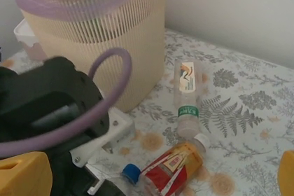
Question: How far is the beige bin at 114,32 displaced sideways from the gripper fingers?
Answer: left 7.7 centimeters

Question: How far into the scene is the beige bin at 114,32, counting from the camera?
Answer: 43.5 centimeters

